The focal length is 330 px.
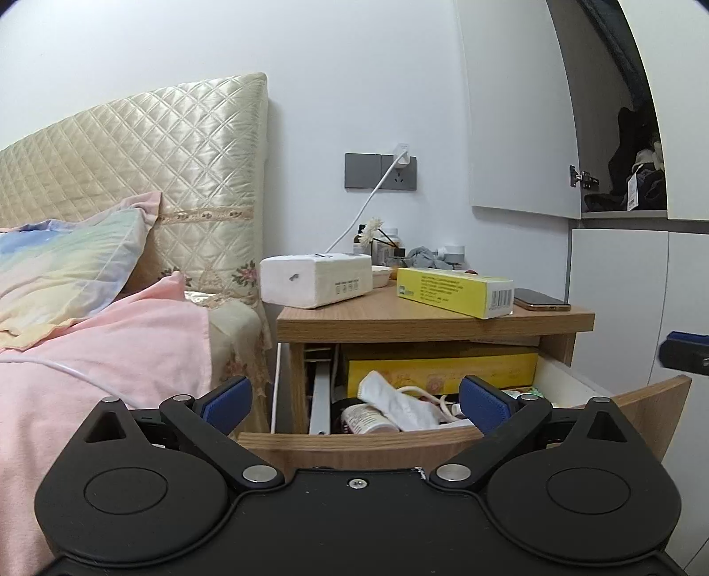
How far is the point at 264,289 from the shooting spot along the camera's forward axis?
1.283 ft

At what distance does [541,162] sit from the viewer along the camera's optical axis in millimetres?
728

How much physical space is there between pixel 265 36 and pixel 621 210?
102.4 centimetres

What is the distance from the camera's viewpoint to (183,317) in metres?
0.36

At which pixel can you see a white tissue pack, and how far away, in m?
(317,278), 0.354 m

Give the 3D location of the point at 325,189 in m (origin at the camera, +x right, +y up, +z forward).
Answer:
(-0.080, 0.245, 0.726)

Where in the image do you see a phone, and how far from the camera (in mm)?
[540,300], 396 mm

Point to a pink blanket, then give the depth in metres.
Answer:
(102, 355), 0.225 metres

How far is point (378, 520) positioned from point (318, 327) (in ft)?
0.91

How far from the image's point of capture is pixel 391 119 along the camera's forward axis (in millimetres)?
708

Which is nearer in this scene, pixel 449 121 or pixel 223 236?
pixel 223 236

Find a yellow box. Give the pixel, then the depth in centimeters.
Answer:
(443, 370), 38.1 centimeters

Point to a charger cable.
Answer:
(368,200)

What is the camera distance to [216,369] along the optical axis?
0.36m

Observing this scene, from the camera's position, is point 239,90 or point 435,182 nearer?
point 239,90

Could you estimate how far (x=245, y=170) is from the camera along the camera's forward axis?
0.60 metres

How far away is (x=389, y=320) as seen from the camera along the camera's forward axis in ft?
1.07

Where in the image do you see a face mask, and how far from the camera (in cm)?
[395,405], 33.2 cm

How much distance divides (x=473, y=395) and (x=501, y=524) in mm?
83

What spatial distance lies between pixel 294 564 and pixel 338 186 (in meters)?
0.75

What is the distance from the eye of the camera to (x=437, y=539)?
1.65 inches

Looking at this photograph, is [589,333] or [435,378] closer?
[435,378]

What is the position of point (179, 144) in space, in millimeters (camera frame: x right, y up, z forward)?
(-374, 313, 554)
